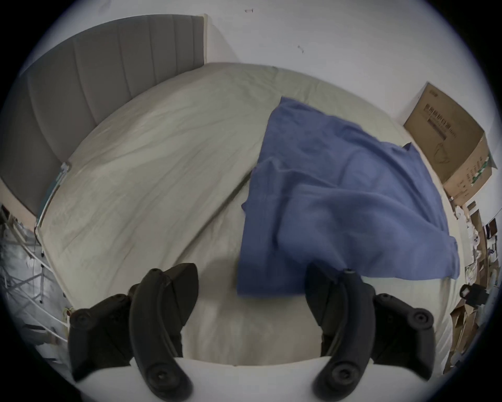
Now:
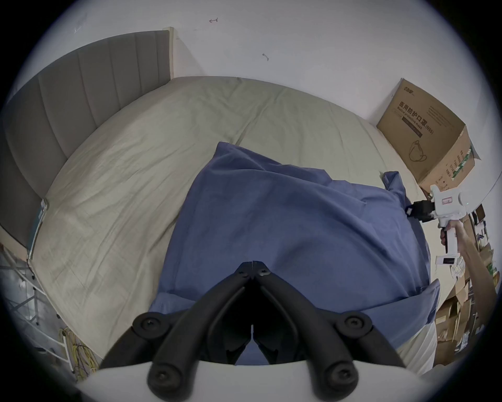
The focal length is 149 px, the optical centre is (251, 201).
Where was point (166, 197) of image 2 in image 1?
[237, 150]
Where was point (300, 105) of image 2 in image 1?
[338, 96]
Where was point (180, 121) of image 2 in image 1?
[233, 93]
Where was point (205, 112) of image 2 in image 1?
[256, 89]
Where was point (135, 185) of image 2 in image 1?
[194, 139]
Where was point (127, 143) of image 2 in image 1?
[176, 107]
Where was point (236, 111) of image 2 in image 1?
[285, 92]
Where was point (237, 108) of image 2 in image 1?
[285, 90]
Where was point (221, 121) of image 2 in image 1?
[275, 97]
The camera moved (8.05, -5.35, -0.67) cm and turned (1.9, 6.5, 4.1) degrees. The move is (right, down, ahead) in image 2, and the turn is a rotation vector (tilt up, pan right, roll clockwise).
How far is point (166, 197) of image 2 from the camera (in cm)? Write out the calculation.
Same point in image 1: (237, 150)
Lens distortion: too large to triangulate
Estimated depth ≈ 19.9 cm
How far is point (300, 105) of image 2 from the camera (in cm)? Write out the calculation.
Same point in image 1: (338, 96)
Lens distortion: too large to triangulate
Estimated depth ≈ 52.0 cm
